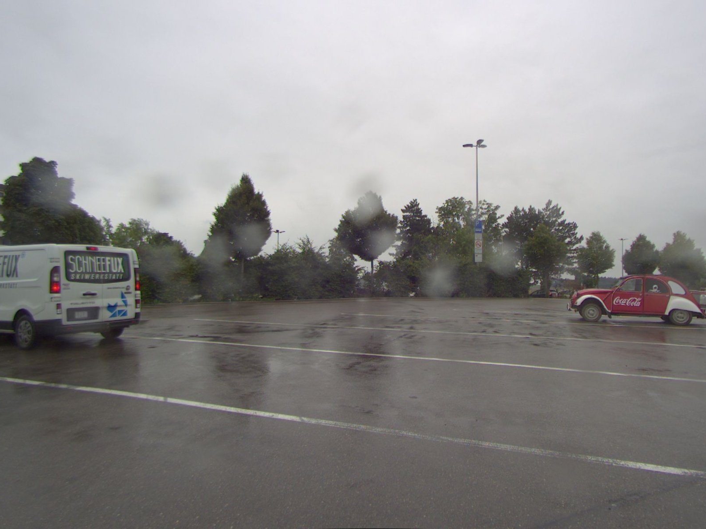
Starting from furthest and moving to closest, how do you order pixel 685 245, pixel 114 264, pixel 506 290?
pixel 685 245 > pixel 506 290 > pixel 114 264

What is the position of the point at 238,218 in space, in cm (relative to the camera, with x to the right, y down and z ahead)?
(-588, -226, 2279)

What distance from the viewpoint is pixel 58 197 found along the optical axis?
22.3 m

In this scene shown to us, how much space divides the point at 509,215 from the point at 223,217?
4266 cm

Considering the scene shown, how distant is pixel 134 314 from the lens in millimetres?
9292

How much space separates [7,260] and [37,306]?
4.42ft

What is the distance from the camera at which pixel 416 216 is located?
6549 cm

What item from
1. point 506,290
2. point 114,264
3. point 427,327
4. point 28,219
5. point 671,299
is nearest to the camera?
point 114,264

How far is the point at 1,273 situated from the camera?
888 centimetres

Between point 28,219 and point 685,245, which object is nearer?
point 28,219

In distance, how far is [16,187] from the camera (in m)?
21.7

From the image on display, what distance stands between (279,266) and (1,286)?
1553cm

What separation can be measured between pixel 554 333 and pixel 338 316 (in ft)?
53.2

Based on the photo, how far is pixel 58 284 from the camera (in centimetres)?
811

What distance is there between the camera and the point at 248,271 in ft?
76.7

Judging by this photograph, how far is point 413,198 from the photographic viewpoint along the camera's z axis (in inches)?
2619

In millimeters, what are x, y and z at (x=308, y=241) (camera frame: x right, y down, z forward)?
(-2628, -1295, 25811)

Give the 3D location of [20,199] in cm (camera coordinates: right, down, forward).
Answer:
(-1612, -305, 2200)

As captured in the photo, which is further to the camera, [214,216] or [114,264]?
[214,216]

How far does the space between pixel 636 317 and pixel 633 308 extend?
56cm

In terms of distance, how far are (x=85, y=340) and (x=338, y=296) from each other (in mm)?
17354

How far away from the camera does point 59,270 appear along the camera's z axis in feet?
26.7
